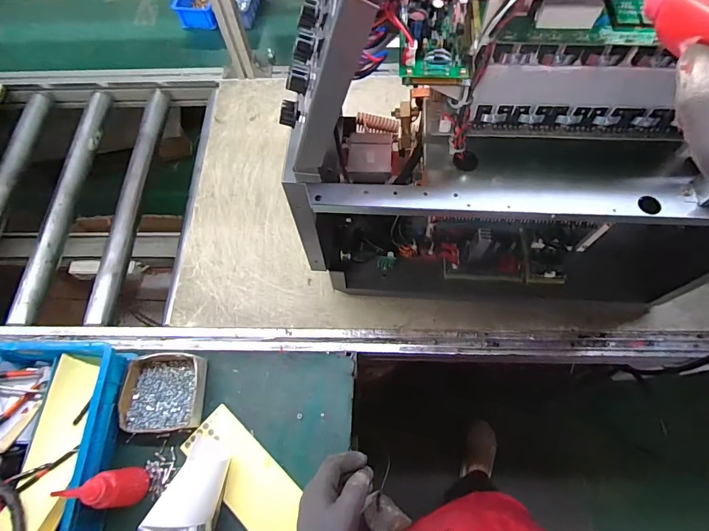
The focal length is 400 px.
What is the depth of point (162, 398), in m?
0.597
